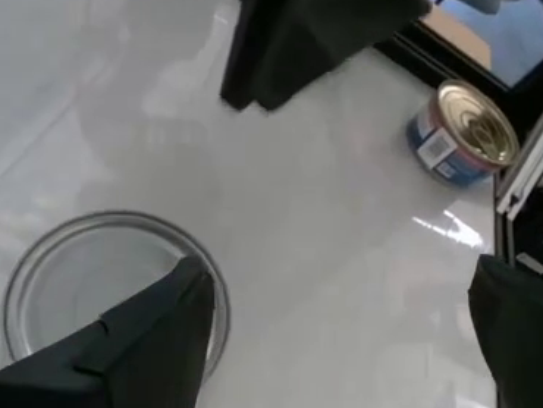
Operator: Please check if the can near (460,134)'s width goes beyond 18 cm.
Robot: No.
Operator: I'd like the distance from the camera to the can near (460,134). Report lengths in cm. Number only.
Robot: 36.1
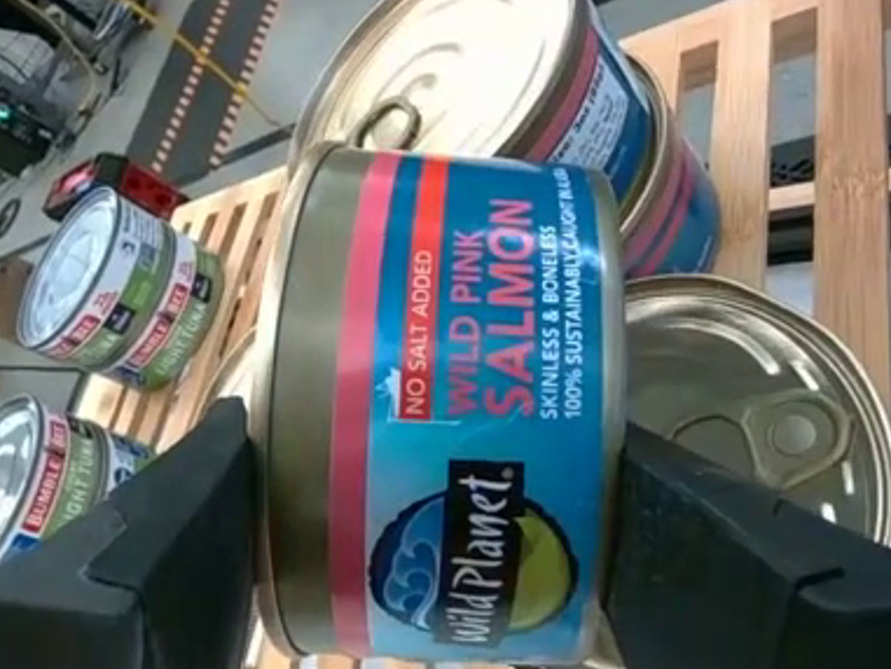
Operator: Please check if the blue-and-red salmon can near (438,398)'s width goes beyond 3 cm.
Robot: Yes.
Operator: I'd like the distance from the camera to the blue-and-red salmon can near (438,398). Report lengths in cm. Number only.
Robot: 8.7
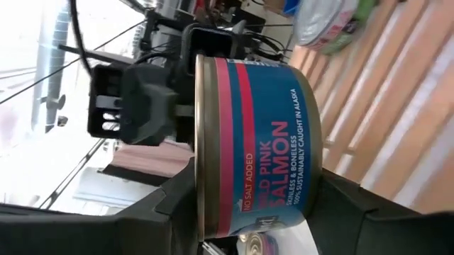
Operator: Please check if the salmon can near (257,144)'s width goes beyond 2.8 cm.
Robot: Yes.
Operator: I'd like the distance from the camera to the salmon can near (257,144). Report lengths in cm. Number only.
Robot: 7.6
